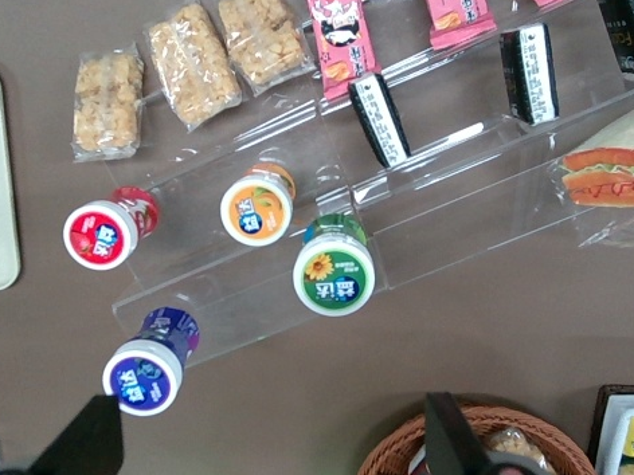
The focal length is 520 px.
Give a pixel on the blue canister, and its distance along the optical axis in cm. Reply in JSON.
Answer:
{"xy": [149, 368], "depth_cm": 37.3}

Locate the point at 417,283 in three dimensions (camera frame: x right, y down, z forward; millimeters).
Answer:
(114, 52, 594)

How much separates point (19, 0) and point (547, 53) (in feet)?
1.680

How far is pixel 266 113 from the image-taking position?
1.765ft

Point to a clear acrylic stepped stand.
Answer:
(289, 153)

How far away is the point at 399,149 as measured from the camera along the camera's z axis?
41.8 centimetres

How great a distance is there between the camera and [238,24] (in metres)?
0.488

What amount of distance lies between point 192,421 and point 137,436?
7.8cm

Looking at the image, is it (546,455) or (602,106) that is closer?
(602,106)

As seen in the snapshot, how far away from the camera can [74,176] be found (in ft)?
1.873

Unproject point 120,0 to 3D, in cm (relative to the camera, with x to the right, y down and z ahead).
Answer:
(-20.1, -24.3, 51.6)

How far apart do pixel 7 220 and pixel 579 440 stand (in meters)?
0.732

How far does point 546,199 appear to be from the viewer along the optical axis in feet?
1.820

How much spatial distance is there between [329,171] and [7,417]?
1.727 ft

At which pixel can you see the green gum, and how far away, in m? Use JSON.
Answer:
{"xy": [335, 271], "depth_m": 0.348}

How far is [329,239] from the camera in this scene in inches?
13.84

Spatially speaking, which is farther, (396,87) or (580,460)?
(580,460)

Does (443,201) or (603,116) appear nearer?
(603,116)

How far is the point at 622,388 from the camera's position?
62.0 centimetres

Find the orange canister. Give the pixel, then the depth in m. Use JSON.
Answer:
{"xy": [258, 203], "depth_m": 0.402}

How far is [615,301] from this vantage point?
0.591 meters

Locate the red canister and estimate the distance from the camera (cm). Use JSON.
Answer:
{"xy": [104, 231], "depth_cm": 40.9}
